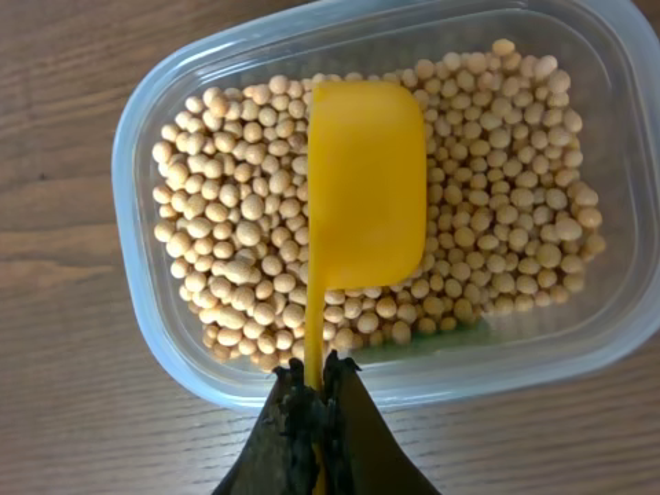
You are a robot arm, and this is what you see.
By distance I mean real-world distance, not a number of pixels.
Pixel (514, 257) and pixel (212, 158) are 11 centimetres apart.
Pixel (58, 300) and pixel (321, 475) are 21 centimetres apart.
From the viewpoint of this photo, pixel (321, 475) is 6 centimetres away.
Pixel (58, 300) has a depth from the camera of 22 centimetres.
The camera sees pixel (514, 257) at a depth of 15 centimetres.
The estimated depth of pixel (69, 464) from the camera is 22 centimetres.
Of pixel (25, 356) and pixel (274, 358), the one with the larger depth is pixel (25, 356).
